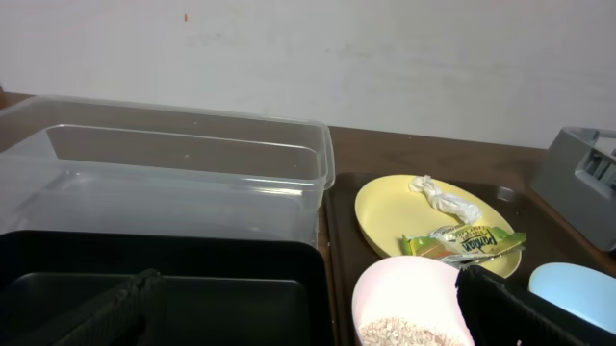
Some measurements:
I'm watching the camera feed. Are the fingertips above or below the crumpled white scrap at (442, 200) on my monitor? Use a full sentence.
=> In the camera image, the fingertips are below the crumpled white scrap at (442, 200).
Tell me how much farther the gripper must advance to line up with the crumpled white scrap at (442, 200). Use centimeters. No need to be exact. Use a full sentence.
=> Projected onto the approach axis, the distance from the fingertips to the crumpled white scrap at (442, 200) comes to 28 cm.
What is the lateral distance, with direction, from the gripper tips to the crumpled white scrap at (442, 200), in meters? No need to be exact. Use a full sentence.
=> In the left-right direction, the crumpled white scrap at (442, 200) is displaced from the claw by 0.17 m right.
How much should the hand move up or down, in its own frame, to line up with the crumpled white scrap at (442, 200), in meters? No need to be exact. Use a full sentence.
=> The TCP, moving up or down in the tool frame to center on the crumpled white scrap at (442, 200), needs to go 0.14 m down.
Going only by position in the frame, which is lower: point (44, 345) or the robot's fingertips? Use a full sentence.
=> Point (44, 345) is lower in the frame.
